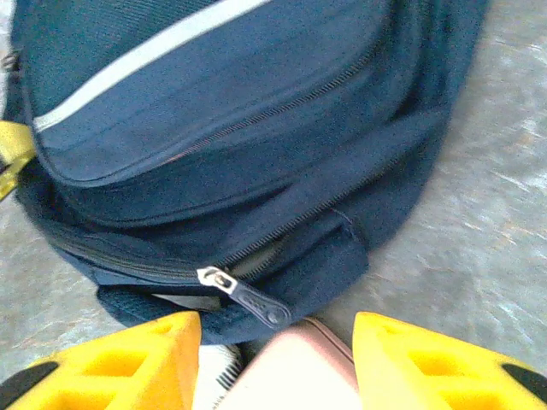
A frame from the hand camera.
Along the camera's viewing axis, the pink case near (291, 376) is 17.5cm out.
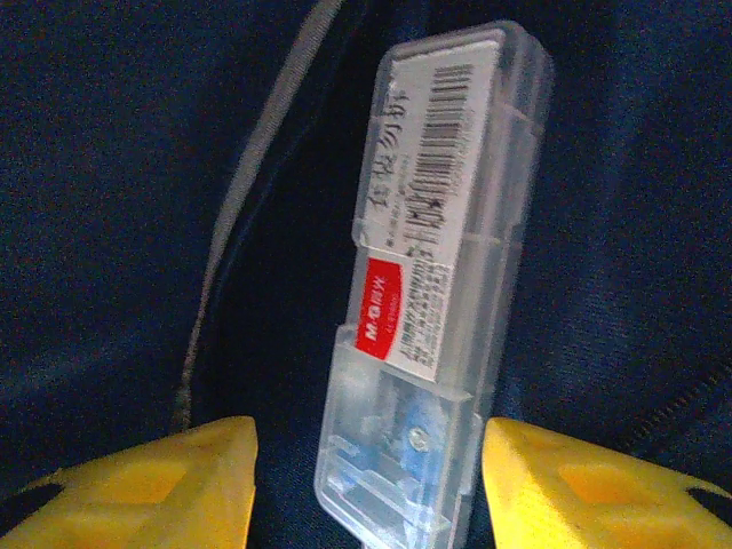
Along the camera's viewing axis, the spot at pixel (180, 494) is 6.2cm out.
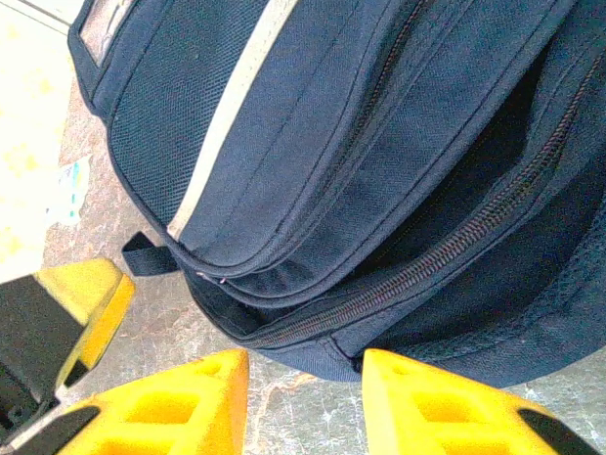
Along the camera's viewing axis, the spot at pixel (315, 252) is 16.5cm out.
